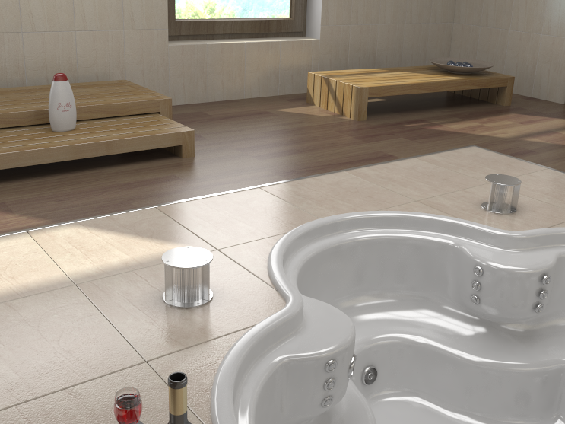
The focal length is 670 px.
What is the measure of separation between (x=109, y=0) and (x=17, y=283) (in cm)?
251

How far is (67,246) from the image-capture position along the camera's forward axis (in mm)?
2362

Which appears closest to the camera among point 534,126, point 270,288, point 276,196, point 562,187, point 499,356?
point 270,288

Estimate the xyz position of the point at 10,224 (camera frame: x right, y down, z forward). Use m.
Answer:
(-1.00, 0.05, 2.52)

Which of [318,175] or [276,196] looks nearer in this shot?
[276,196]

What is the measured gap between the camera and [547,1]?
5.12m

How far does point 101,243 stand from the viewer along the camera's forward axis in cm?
239

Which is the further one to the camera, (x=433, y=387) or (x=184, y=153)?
(x=184, y=153)

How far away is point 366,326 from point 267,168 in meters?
0.99

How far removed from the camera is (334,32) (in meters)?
5.16

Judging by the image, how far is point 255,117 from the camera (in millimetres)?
4317

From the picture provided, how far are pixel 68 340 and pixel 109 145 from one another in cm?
152

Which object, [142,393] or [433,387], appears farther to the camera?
[433,387]

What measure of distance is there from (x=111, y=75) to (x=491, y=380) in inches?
116

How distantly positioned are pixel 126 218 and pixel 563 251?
170 cm

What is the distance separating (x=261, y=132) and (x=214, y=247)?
167 cm

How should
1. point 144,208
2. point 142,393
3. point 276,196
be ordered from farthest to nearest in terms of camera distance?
point 276,196
point 144,208
point 142,393

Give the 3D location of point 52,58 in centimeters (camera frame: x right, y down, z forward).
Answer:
(-135, -90, 400)

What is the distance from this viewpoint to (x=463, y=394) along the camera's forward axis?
100 inches

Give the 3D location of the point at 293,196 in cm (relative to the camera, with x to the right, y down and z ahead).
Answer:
(5, -7, 293)

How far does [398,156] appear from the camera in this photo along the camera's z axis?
11.8 feet

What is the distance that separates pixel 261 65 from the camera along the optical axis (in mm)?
4864

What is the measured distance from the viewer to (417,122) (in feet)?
14.3
